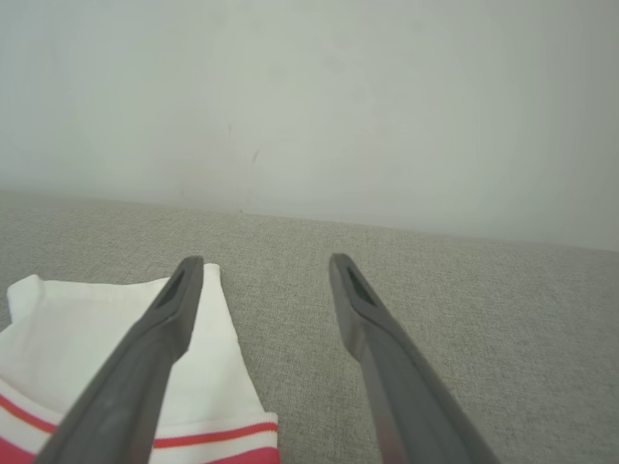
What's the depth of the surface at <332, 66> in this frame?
37.1 cm.
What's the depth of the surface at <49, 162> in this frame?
48.3 cm.
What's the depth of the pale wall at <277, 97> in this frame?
39.5 cm.
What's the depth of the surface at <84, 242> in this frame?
23.7 cm.
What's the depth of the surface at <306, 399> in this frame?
14.1 cm.
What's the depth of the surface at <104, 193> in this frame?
49.7 cm.
